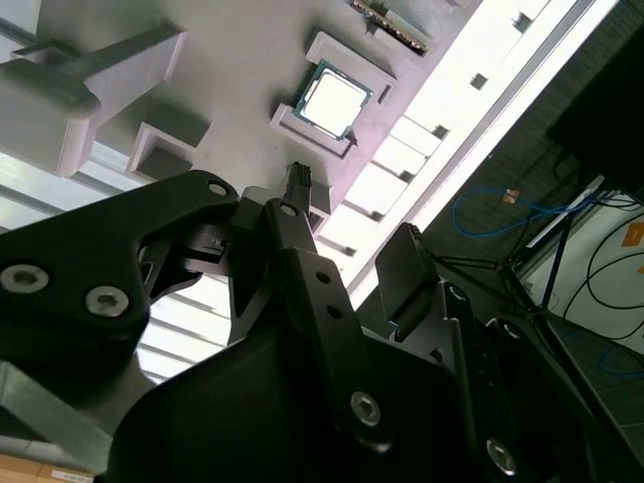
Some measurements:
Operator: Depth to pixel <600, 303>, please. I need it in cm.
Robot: 139.5 centimeters
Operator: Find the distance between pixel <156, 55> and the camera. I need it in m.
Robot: 0.208 meters
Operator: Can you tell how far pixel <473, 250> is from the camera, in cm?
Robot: 141.6 centimeters
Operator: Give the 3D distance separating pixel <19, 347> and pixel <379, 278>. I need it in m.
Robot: 0.115 meters
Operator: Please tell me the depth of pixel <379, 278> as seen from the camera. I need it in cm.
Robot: 15.2 centimeters
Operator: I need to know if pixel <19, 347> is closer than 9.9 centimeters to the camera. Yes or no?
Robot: yes
